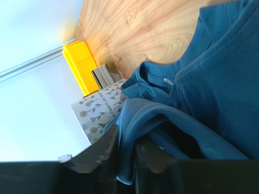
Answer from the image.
Input: Which side of the fingers is the shirt at (240,86) on, and how far over, in millimetres?
Output: 70 millimetres right, approximately.
Input: Report the depth value at the shirt at (240,86). Give it in millimetres.
Output: Estimated at 114 millimetres.
Input: The gripper must shift which way to line up with the floral cup at (100,109), left or right?
Output: Should be left.
Input: Is the floral cup at (100,109) beyond where the jaws end up after a 210 millimetres advance along their pointing direction? Yes or no?
Output: no
